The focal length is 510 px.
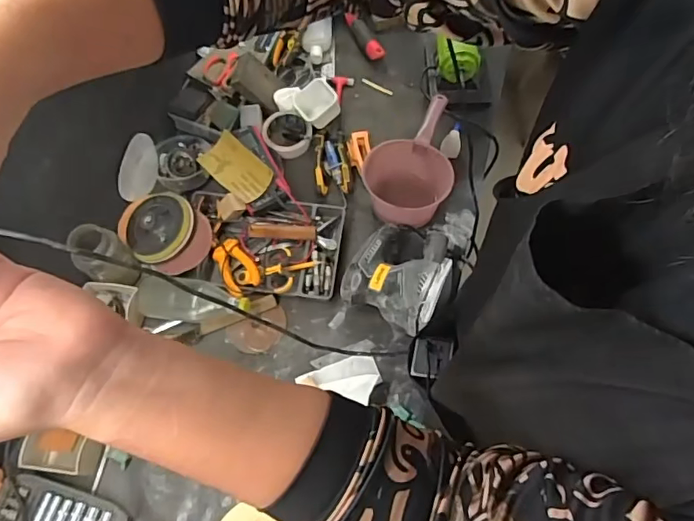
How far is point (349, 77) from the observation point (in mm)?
1017

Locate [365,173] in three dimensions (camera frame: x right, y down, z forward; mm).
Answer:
(30, -148, 861)

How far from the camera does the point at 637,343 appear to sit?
0.771ft

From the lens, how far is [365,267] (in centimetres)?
78.8

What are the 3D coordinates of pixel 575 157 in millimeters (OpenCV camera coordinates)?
(137, -62, 306)

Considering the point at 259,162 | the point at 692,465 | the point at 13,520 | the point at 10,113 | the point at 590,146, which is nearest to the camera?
the point at 692,465

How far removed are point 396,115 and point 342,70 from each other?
13.9cm

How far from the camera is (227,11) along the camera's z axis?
29.7 cm

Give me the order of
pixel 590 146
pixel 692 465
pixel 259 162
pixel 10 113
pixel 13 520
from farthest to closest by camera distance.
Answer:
pixel 259 162, pixel 13 520, pixel 590 146, pixel 10 113, pixel 692 465

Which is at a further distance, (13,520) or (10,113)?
(13,520)

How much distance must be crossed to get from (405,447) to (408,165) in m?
0.599

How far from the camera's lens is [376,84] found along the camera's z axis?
1.020 m

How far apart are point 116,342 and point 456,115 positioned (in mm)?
837

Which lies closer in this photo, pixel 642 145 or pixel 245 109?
pixel 642 145

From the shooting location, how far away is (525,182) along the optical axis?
366mm

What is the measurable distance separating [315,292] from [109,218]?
0.388m

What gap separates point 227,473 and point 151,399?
63 mm

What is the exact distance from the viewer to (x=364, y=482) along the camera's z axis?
0.312 meters

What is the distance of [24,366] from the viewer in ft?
0.880

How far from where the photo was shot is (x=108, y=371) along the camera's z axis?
287mm

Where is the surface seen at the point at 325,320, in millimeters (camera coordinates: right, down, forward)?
(-35, 99, 837)

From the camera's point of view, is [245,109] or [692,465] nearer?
[692,465]

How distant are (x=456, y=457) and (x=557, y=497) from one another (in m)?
0.095
